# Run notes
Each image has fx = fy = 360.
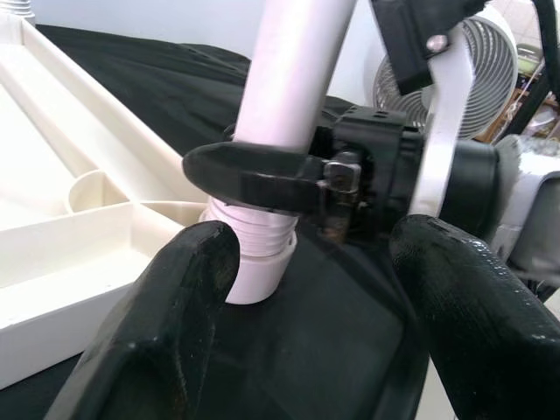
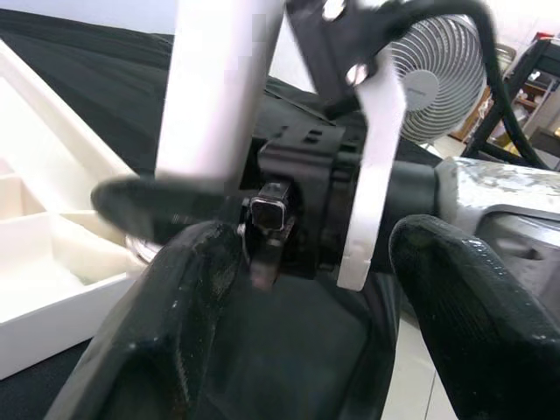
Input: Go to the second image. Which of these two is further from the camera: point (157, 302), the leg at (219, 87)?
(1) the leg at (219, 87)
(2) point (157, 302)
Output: 1
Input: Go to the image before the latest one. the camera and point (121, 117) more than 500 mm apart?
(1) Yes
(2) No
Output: 2
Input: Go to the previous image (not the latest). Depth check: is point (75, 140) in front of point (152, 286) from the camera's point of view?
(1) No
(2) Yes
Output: 1
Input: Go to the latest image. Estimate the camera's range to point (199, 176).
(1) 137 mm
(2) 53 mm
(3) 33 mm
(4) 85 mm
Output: 1
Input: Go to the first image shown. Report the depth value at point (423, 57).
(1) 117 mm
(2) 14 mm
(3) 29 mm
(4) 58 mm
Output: 1
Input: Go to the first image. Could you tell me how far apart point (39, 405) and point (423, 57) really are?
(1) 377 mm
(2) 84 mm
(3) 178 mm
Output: 3
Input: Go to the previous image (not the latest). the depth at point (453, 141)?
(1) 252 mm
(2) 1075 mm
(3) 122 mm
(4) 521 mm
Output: 3
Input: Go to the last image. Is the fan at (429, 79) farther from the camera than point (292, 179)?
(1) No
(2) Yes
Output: 2
